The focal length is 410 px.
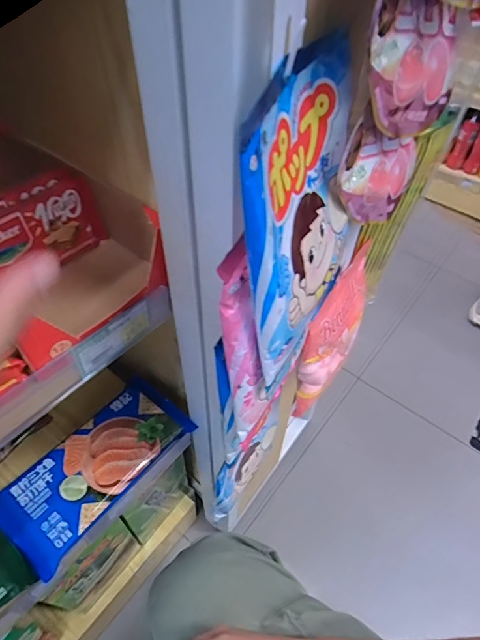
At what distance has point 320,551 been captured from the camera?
3.418 feet

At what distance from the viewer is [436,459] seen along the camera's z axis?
1033 mm

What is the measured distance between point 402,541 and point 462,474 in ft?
0.75

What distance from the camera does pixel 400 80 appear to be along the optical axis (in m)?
0.24

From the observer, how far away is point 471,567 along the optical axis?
39.55 inches

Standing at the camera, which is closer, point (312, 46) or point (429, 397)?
point (312, 46)

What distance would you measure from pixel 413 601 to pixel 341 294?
97.7 centimetres

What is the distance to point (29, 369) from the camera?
278 mm

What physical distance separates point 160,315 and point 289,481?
2.732ft

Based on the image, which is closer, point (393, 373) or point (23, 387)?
point (23, 387)

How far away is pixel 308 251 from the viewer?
0.859 ft

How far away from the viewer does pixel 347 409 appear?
1075mm

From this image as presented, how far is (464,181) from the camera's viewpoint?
1.65 metres

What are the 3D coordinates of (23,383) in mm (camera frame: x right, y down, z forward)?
(-147, 43, 282)

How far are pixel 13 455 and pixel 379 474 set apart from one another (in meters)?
0.86

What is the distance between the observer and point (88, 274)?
0.37 meters

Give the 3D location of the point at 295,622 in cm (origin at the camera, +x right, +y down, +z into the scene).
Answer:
(6.0, 32.5, 44.5)

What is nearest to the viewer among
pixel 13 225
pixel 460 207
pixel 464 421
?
pixel 13 225

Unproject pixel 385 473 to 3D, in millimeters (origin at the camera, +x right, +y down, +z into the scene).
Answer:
(371, 393, 1057)

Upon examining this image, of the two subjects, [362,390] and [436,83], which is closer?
[436,83]

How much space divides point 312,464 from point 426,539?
33.3 centimetres

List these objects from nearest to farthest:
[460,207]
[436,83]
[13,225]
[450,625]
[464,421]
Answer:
[436,83] < [13,225] < [450,625] < [464,421] < [460,207]

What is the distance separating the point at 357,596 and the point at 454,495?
34.6cm
